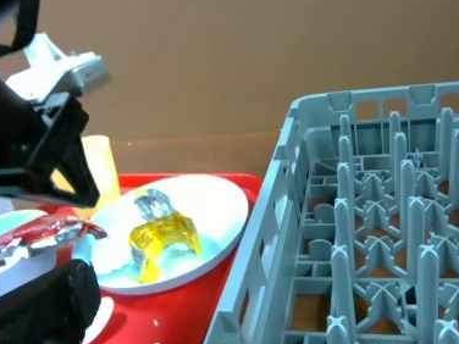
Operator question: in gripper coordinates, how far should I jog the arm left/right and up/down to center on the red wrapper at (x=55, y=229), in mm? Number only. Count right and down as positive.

[-221, 172]

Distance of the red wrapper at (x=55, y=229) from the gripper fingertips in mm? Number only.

366

